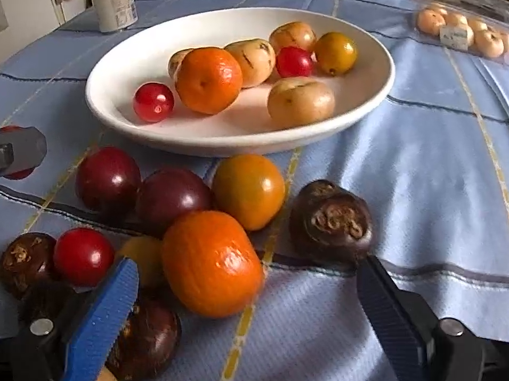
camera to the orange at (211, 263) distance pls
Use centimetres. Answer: Approximately 11.9 centimetres.
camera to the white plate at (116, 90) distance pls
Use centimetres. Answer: Approximately 26.3 centimetres.
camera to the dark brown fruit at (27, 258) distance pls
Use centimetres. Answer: Approximately 14.3 centimetres.
